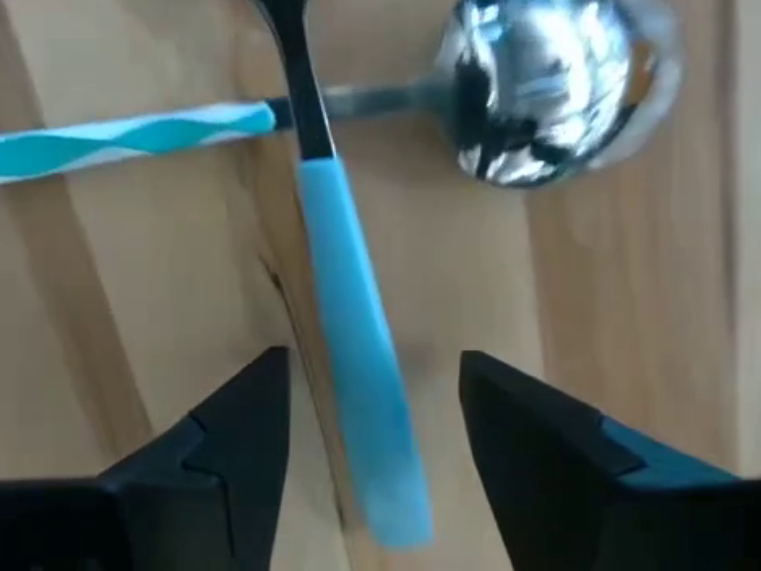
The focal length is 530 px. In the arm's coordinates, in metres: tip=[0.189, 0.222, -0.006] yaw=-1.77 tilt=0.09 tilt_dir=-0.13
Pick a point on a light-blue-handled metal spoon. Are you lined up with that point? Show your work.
Light-blue-handled metal spoon: at (354, 352)
Spot straight below the gripper: (389, 368)
Error right in the picture ≈ -0.007 m
Error up in the picture ≈ 0.007 m
Picture right, in the arm's axes = (cos(yaw), sin(yaw)) = (cos(-1.77), sin(-1.77)) = (-0.198, -0.980)
Picture up, in the arm's axes = (-sin(yaw), cos(yaw)) = (0.980, -0.198)
Move = error right · picture right + error up · picture up = -0.007 · (-0.198, -0.980) + 0.007 · (0.980, -0.198) = (0.008, 0.005) m
Goal = tip + move = (0.189, 0.222) + (0.008, 0.005) = (0.197, 0.227) m
Distance to move = √(0.008² + 0.005²) = 0.009 m
Lined up (within 0.02 m)? 0.009 < 0.02, so yes
